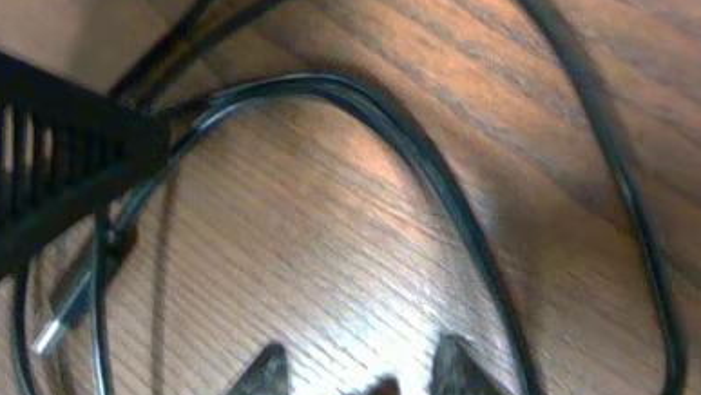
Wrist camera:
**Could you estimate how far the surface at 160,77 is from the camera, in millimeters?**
192 millimeters

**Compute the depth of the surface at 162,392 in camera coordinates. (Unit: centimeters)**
18.0 centimeters

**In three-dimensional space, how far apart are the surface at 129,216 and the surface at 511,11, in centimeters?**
13.1 centimeters

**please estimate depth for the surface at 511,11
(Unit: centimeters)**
15.7 centimeters

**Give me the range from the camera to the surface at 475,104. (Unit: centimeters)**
15.8 centimeters

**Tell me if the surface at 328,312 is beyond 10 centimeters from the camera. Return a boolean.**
true

